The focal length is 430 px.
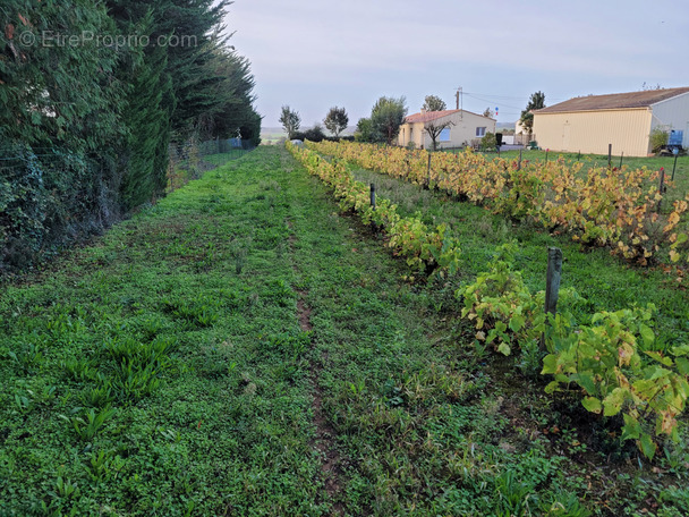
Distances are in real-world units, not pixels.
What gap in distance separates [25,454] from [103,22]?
8287mm

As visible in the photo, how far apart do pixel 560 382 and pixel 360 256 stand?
3973 mm

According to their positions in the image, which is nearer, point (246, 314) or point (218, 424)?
point (218, 424)

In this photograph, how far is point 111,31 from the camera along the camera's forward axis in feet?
27.2

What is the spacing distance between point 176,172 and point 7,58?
9.65 m

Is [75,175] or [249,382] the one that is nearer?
[249,382]

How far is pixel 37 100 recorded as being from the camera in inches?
245

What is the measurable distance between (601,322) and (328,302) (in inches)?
112

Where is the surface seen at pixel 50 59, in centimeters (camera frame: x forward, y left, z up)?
(642, 438, 296)

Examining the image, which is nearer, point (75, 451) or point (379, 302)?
point (75, 451)

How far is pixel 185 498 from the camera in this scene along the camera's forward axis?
92.7 inches

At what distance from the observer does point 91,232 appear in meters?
7.75

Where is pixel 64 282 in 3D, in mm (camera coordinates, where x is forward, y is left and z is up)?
(5414, 3527, -306)

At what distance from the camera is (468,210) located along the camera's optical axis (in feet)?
32.8

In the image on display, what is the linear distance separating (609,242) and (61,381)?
7.54 m

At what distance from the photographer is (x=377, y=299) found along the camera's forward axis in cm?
516

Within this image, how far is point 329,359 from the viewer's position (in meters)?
3.88

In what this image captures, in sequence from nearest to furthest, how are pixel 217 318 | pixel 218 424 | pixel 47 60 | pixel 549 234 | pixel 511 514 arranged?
1. pixel 511 514
2. pixel 218 424
3. pixel 217 318
4. pixel 47 60
5. pixel 549 234

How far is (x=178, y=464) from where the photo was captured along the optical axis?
2.57 meters

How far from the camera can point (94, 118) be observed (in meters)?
7.79

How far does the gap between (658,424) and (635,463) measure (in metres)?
0.35

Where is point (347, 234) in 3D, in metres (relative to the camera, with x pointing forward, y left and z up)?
(8.39, -0.06, 0.47)

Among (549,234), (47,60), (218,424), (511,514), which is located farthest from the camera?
(549,234)
